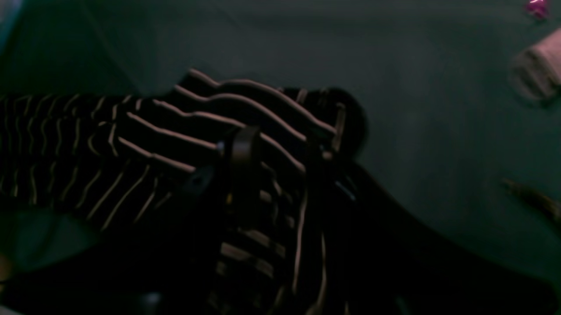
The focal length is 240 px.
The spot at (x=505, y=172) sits 219 mm from the camera.
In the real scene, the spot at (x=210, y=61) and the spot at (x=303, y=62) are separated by 118 mm, point to point.
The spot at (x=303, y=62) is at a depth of 278 mm.
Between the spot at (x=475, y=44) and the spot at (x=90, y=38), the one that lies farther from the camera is the spot at (x=90, y=38).
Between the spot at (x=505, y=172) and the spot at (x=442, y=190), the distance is 59 mm.
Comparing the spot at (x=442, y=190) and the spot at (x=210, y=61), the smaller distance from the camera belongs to the spot at (x=442, y=190).
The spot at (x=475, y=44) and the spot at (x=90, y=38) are 523 mm apart.
